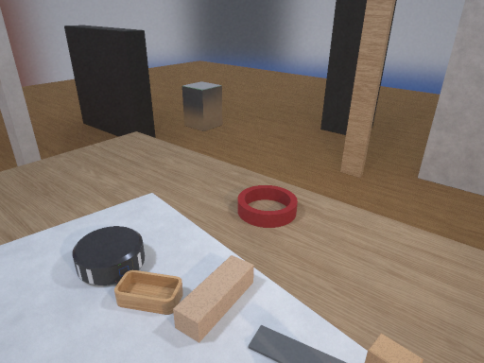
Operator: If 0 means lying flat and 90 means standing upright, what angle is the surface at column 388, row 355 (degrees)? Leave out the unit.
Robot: 2
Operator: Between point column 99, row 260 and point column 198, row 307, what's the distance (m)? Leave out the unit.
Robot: 0.141
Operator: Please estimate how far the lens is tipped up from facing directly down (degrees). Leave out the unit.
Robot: 63
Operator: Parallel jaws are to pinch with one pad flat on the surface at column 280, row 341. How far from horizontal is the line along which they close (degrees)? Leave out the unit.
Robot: 90
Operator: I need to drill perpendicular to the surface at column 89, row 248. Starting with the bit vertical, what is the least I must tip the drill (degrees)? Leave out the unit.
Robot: 0
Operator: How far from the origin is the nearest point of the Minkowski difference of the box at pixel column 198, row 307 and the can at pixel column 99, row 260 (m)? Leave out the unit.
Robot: 0.097
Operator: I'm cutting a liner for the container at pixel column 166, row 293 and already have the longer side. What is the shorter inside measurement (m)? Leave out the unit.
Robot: 0.033
